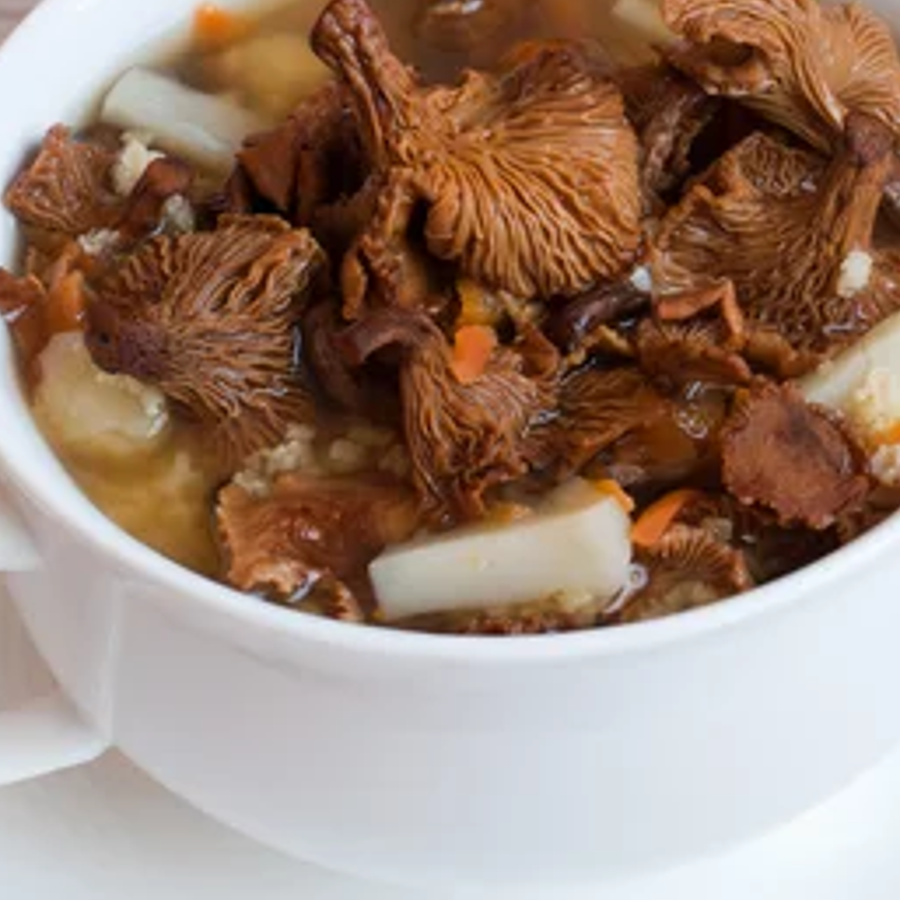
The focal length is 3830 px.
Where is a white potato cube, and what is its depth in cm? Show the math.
Location: (513, 558)
Endpoints: (372, 586), (628, 537)
Size in the image = sqrt((628 - 372)^2 + (586 - 537)^2) = 261 px
Real size: about 2.4 cm
Distance = focal length * real size / size in the image = 3830 * 2.4 / 261 = 35.2 cm
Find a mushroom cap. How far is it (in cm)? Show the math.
Location: (499, 159)
Endpoints: (313, 33), (632, 250)
Size in the image = sqrt((632 - 313)^2 + (250 - 33)^2) = 386 px
Real size: about 3.7 cm
Distance = focal length * real size / size in the image = 3830 * 3.7 / 386 = 36.7 cm
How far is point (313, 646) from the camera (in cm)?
34.1
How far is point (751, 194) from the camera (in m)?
0.381
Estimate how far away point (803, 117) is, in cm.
38.6
